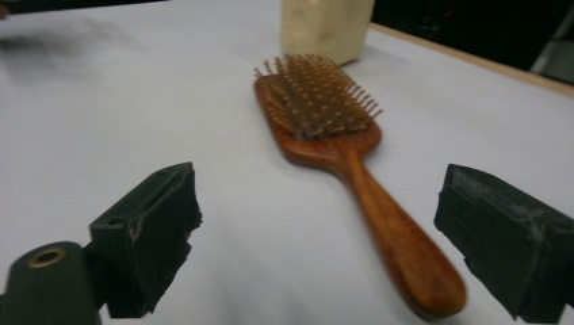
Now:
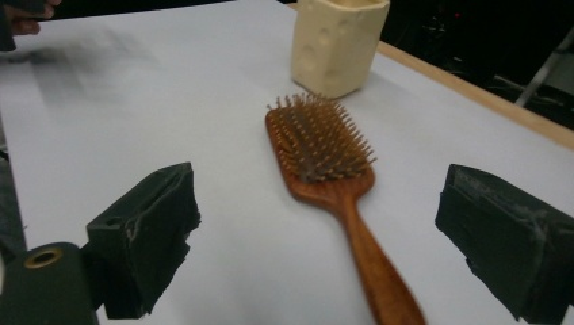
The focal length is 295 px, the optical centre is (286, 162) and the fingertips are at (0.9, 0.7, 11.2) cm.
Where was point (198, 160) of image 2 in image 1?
[181, 129]
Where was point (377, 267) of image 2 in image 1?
[394, 222]
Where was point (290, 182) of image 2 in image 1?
[283, 140]
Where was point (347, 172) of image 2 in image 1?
[349, 125]
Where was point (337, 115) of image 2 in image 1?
[334, 67]
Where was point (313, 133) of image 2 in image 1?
[306, 84]
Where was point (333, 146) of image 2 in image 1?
[331, 96]
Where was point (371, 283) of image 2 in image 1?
[389, 241]
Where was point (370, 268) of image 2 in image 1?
[385, 224]
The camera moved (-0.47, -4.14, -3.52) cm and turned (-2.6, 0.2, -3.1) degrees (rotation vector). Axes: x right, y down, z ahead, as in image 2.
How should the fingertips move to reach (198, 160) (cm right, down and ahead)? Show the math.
In image 1: (181, 129)
Lens distortion: small
Corrected for the turn = (181, 129) rotated by (2.6, -0.2, 3.1) degrees = (181, 110)
Disparity in y = 110 − 160 = -50 px
Pixels from centre = 110 − 162 = -52 px
Depth = (focal length × move down − pixels from centre × move ahead) ÷ disparity = (295 × (-4.14) − (-52) × (-3.52)) ÷ (-50) = (-1221.3 − 183.04) ÷ (-50) = -1404.34 ÷ (-50) = 28.1 cm
Right of the camera = (x − centre x) × depth ÷ focal length = (198 − 286) × 28.1 ÷ 295 = -8.4 cm
Down from the camera = (y − centre y) × depth ÷ focal length = (160 − 162) × 28.1 ÷ 295 = -0.2 cm
Offset = (right, down, depth) − fingertips = (-8.4, -0.2, 28.1) − (0.9, 0.7, 11.2) = (-9.3, -0.9, 16.9) cm
Between the fingers? no
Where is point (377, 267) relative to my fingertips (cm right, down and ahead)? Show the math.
In image 1: (394, 222)
Lens distortion: small
Corrected for the turn = (394, 222) rotated by (2.6, -0.2, 3.1) degrees = (389, 214)
Disparity in y = 214 − 267 = -53 px
Pixels from centre = 214 − 162 = 52 px
Depth = (focal length × move down − pixels from centre × move ahead) ÷ disparity = (295 × (-4.14) − 52 × (-3.52)) ÷ (-53) = (-1221.3 − (-183.04)) ÷ (-53) = -1038.26 ÷ (-53) = 19.6 cm
Right of the camera = (x − centre x) × depth ÷ focal length = (377 − 286) × 19.6 ÷ 295 = 6.0 cm
Down from the camera = (y − centre y) × depth ÷ focal length = (267 − 162) × 19.6 ÷ 295 = 7.0 cm
Offset = (right, down, depth) − fingertips = (6.0, 7.0, 19.6) − (0.9, 0.7, 11.2) = (5.1, 6.3, 8.4) cm
Between the fingers? no
